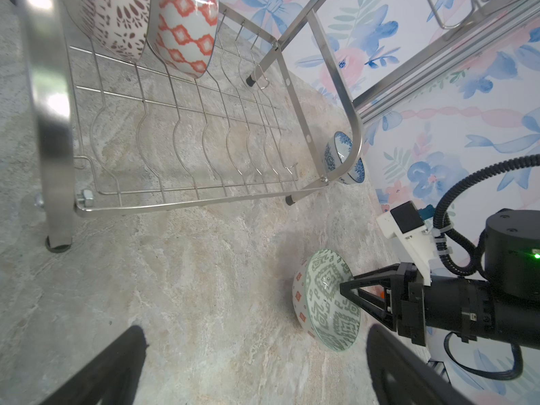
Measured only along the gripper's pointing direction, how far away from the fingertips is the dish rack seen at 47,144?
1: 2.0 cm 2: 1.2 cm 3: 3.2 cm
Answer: 3
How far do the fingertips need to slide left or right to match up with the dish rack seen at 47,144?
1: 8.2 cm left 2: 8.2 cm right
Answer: 1
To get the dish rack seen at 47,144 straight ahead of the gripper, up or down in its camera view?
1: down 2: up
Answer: 2
